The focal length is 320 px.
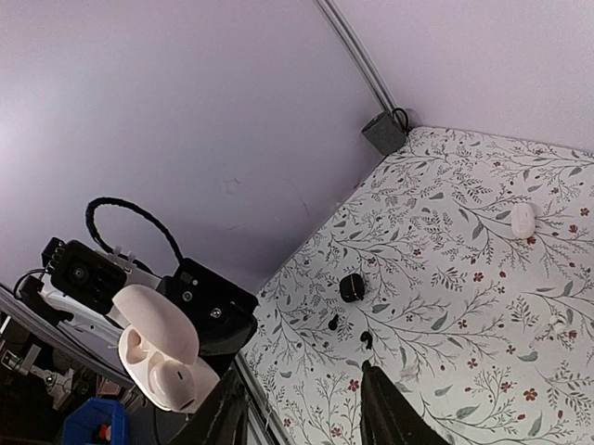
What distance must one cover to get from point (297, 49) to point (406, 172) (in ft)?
1.25

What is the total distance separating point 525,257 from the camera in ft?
1.27

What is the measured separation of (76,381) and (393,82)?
60.61 inches

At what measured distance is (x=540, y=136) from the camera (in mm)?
482

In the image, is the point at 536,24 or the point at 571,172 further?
the point at 571,172

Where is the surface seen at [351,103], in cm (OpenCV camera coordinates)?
(13.7, -30.3, 77.3)

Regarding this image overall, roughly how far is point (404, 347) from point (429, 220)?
24.8 centimetres

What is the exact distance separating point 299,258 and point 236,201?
0.633 ft

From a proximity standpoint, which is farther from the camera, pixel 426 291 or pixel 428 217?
pixel 428 217

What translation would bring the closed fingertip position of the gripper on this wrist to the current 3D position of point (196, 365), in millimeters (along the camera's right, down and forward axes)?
(-40, 3, 14)

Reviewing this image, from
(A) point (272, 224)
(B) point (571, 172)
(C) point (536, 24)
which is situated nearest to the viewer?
(C) point (536, 24)

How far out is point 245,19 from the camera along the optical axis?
59.0 cm

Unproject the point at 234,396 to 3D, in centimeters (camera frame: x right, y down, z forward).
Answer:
(-1.8, 5.0, 8.0)

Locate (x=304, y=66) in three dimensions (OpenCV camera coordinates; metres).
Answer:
(0.016, -0.364, 0.687)

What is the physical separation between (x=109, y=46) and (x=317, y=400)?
74.5 centimetres

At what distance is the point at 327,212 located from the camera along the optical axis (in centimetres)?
83.8

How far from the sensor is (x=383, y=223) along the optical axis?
24.73 inches

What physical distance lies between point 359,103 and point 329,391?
0.68 meters

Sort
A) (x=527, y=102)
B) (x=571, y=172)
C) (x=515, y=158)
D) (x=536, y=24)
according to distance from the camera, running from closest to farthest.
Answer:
(x=536, y=24) → (x=571, y=172) → (x=527, y=102) → (x=515, y=158)

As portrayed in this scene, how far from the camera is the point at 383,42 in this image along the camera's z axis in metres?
0.63

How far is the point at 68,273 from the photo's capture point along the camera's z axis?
0.17 m

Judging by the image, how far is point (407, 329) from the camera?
0.44 m

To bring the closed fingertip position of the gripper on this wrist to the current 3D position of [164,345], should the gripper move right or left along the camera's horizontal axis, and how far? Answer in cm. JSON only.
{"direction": "left", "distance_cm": 4.7}

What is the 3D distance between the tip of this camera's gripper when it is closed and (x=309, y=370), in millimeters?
445

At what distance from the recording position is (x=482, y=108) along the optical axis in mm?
563

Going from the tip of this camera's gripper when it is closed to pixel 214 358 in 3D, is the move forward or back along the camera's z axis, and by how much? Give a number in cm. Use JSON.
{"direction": "forward", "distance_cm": 6.5}

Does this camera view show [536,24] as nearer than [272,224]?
Yes
